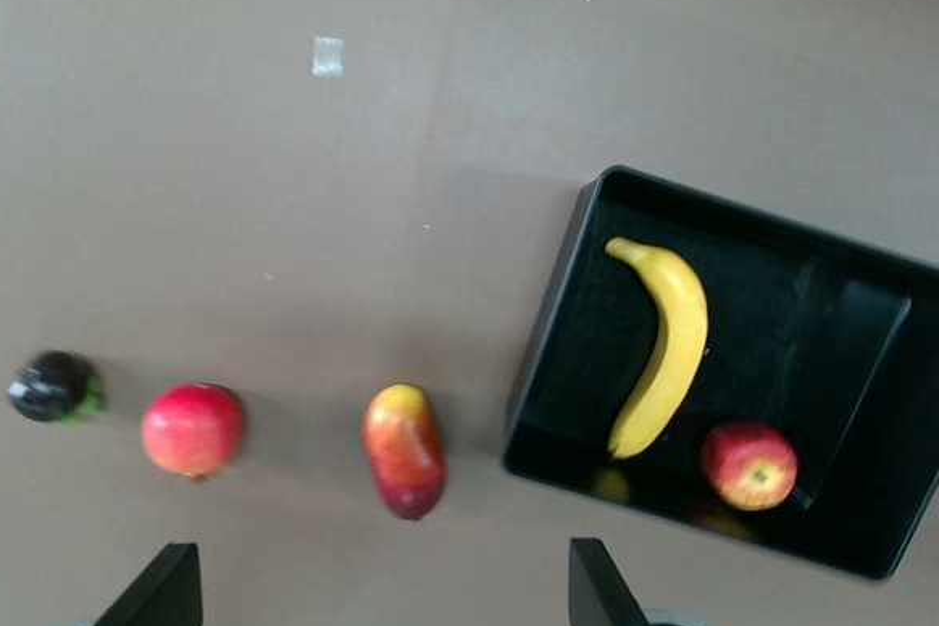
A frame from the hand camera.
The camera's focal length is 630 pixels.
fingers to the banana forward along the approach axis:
34.5 centimeters
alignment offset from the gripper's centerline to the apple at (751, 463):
27.2 centimeters right; 8.6 centimeters down
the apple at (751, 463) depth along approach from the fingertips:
33.5 centimeters
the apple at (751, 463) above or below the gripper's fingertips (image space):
Above
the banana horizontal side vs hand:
Right
